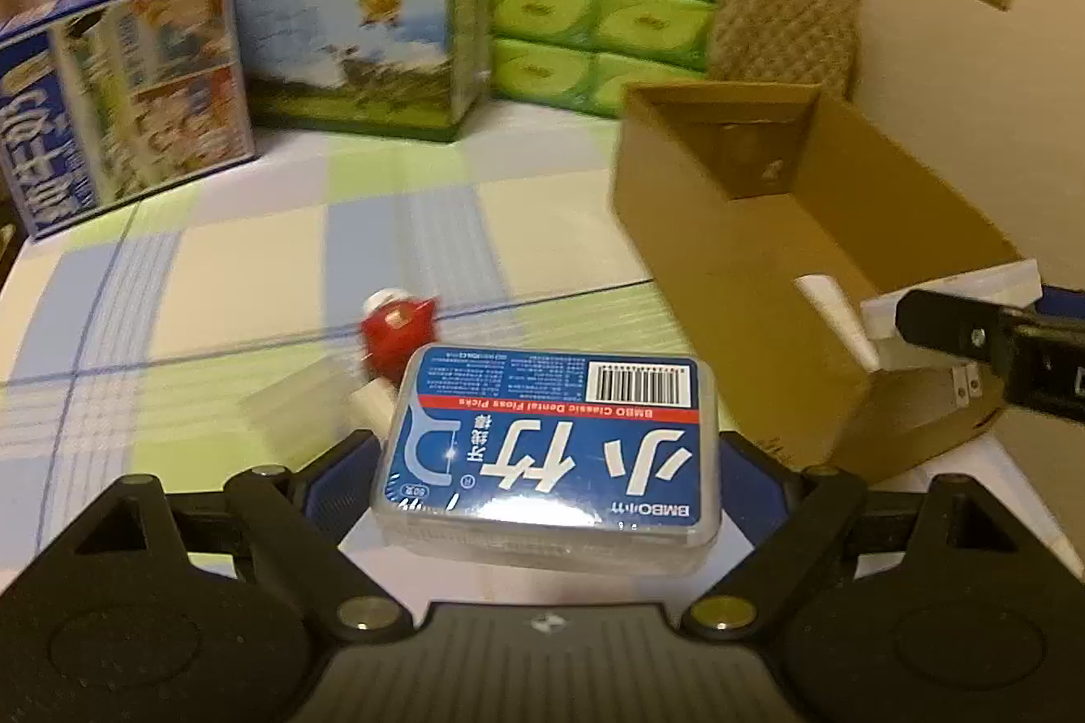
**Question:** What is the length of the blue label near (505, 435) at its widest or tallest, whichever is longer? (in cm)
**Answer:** I'd put the blue label near (505, 435) at 7.1 centimeters.

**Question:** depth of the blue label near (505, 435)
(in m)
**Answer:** About 0.139 meters from the camera.

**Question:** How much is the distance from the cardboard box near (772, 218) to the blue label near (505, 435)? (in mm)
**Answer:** I'd say 505 millimeters.

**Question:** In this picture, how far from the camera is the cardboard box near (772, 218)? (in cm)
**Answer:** It's 57.3 centimeters away.

